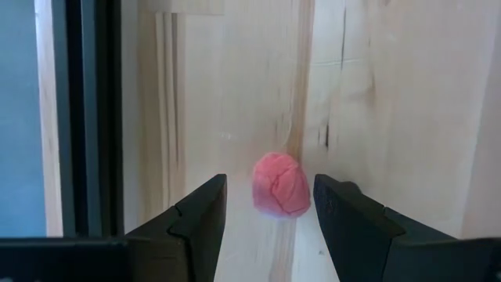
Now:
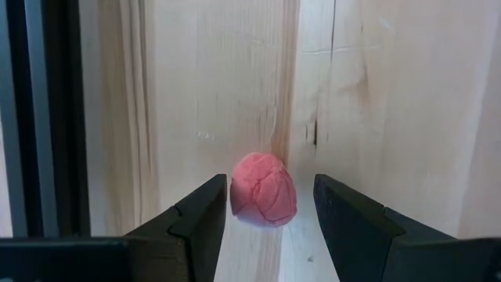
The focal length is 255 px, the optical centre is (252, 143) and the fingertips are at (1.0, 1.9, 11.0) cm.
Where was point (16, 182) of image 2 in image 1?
[67, 179]
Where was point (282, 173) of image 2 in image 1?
[298, 170]
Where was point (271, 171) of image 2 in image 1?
[287, 169]
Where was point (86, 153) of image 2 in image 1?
[123, 151]
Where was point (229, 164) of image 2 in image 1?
[249, 162]
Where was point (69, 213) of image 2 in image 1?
[108, 205]
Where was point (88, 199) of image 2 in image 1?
[123, 192]
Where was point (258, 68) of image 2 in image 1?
[276, 78]
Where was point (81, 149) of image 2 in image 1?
[119, 147]
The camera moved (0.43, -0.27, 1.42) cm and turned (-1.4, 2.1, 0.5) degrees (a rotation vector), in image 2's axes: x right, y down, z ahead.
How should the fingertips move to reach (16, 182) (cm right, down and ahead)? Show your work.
Same point in image 1: (67, 179)
Lens distortion: small
With the camera's turn undone = (67, 179) rotated by (1.4, -2.1, -0.5) degrees = (53, 175)
Disparity in x = 53 - 16 = 37 px
Pixels from centre = 53 - 252 = -199 px
Depth = (focal length * move right - pixels from centre * move ahead) / disparity = (255 * 0.43 - (-199) * 1.42) / 37 = (109.65 - (-282.58)) / 37 = 392.23 / 37 = 10.6 cm
Right of the camera ≈ -10.0 cm
Down from the camera ≈ 1.7 cm
From the fingertips = (right, down, depth) - fingertips = (-10.0, 1.7, 10.6) - (1.0, 1.9, 11.0) = (-11.0, -0.2, -0.4) cm
Would the fingertips close on that exact spot? no
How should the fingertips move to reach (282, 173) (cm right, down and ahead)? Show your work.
Same point in image 1: (298, 170)
Lens distortion: small
With the camera's turn undone = (298, 170) rotated by (1.4, -2.1, -0.5) degrees = (289, 163)
Disparity in y = 163 - 173 = -10 px
Pixels from centre = 163 - 143 = 20 px
Depth = (focal length * move down - pixels from centre * move ahead) / disparity = (255 * (-0.27) - 20 * 1.42) / (-10) = (-68.85 - 28.4) / (-10) = -97.25 / (-10) = 9.7 cm
Right of the camera = (x - centre x) * depth / focal length = (282 - 252) * 9.7 / 255 = 1.1 cm
Down from the camera = (y - centre y) * depth / focal length = (173 - 143) * 9.7 / 255 = 1.1 cm
From the fingertips = (right, down, depth) - fingertips = (1.1, 1.1, 9.7) - (1.0, 1.9, 11.0) = (0.1, -0.8, -1.3) cm
Would the fingertips close on that exact spot? maybe
